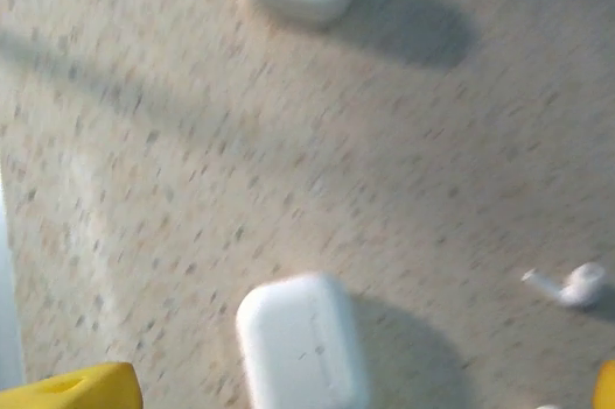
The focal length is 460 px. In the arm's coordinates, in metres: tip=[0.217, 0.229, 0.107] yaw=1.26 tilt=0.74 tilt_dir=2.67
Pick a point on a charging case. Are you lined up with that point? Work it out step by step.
Charging case: at (303, 362)
Going straight down, the gripper lands at: (334, 366)
Gap right in the picture ≈ -0.011 m
Gap up in the picture ≈ 0.001 m
Picture right, in the arm's axes = (cos(yaw), sin(yaw)) = (cos(1.26), sin(1.26)) = (0.306, 0.952)
Picture up, in the arm's axes = (-sin(yaw), cos(yaw)) = (-0.952, 0.306)
Move = gap right · picture right + gap up · picture up = -0.011 · (0.306, 0.952) + 0.001 · (-0.952, 0.306) = (-0.004, -0.010) m
Goal = tip + move = (0.217, 0.229) + (-0.004, -0.010) = (0.213, 0.219) m
Length of the move = √((-0.004)² + (-0.010)²) = 0.011 m
Lined up (within 0.02 m)? 0.011 < 0.02, so yes
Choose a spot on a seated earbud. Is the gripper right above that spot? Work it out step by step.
Seated earbud: at (586, 281)
Going straight down, the gripper lands at: (334, 366)
Gap right in the picture ≈ 0.103 m
Gap up in the picture ≈ 0.031 m
Picture right, in the arm's axes = (cos(yaw), sin(yaw)) = (cos(1.26), sin(1.26)) = (0.306, 0.952)
Picture up, in the arm's axes = (-sin(yaw), cos(yaw)) = (-0.952, 0.306)
Move = gap right · picture right + gap up · picture up = 0.103 · (0.306, 0.952) + 0.031 · (-0.952, 0.306) = (0.002, 0.108) m
Goal = tip + move = (0.217, 0.229) + (0.002, 0.108) = (0.219, 0.337) m
Length of the move = √(0.002² + 0.108²) = 0.108 m
Lined up (within 0.02 m)? 0.108 ≥ 0.02, so no
